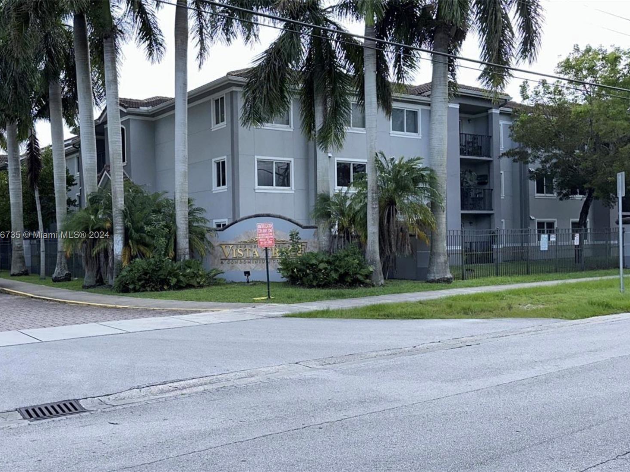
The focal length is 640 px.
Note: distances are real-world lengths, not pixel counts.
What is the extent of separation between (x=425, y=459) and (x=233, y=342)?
6948 mm

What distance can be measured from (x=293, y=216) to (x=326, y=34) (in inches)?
373

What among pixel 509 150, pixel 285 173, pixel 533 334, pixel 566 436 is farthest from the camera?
pixel 509 150

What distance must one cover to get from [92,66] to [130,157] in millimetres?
6208

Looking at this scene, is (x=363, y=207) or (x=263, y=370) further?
(x=363, y=207)

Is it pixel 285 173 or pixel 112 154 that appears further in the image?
pixel 285 173

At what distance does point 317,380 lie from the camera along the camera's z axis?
28.5 ft

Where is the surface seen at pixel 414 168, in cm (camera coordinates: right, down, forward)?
(334, -226, 2151)

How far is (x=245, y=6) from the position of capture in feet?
68.0

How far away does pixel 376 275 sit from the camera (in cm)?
2099

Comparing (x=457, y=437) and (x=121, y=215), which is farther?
(x=121, y=215)

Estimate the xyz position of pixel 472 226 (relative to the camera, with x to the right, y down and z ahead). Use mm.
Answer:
(9171, -526, 37444)

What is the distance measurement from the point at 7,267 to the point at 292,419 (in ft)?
131

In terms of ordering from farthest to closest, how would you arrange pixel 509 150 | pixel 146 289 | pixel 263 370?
pixel 509 150, pixel 146 289, pixel 263 370

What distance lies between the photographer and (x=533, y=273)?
25508 millimetres

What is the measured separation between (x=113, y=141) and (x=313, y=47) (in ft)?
25.1

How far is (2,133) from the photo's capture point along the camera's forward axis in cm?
3680

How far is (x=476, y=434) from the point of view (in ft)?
19.5

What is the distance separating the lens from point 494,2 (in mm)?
19673

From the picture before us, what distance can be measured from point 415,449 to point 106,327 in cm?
998

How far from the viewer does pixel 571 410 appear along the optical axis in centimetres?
668

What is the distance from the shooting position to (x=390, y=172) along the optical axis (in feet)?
71.5

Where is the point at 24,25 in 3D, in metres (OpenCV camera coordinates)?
(-9.54, -6.93, 21.18)
